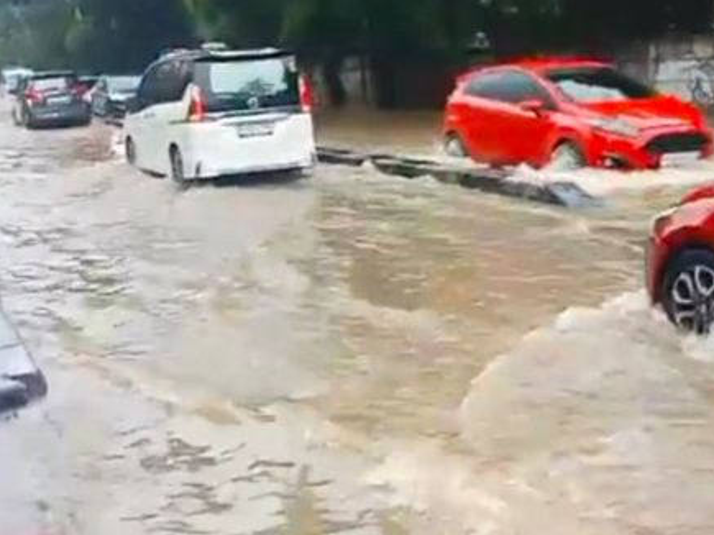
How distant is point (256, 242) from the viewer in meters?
14.3

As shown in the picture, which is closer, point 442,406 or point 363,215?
point 442,406

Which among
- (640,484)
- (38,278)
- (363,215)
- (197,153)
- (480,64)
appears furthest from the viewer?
(480,64)

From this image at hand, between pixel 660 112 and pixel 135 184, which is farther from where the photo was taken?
pixel 135 184

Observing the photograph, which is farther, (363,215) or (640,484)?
(363,215)

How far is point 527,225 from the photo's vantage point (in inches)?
557

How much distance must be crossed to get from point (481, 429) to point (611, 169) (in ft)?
32.7

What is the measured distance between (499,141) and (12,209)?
20.0 feet

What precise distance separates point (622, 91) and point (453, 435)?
11.5m

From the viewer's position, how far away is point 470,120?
63.7ft

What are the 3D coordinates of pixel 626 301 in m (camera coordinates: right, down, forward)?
(1.71, 0.21, 9.87)

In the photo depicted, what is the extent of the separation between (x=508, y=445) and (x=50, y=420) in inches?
95.9

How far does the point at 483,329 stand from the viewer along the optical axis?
9458mm

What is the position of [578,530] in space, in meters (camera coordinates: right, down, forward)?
(0.81, 0.96, 5.69)

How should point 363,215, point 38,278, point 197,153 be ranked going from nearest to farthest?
point 38,278 → point 363,215 → point 197,153

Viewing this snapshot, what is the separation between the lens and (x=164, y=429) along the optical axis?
7.59 metres

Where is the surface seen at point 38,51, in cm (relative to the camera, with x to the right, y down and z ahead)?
(-1286, -872, 6343)

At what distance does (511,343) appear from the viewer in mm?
8962

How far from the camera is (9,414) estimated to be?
26.4 feet

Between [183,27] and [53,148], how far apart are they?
73.4 feet

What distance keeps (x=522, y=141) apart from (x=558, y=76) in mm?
876

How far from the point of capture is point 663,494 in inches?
239

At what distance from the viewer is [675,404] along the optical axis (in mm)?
7397
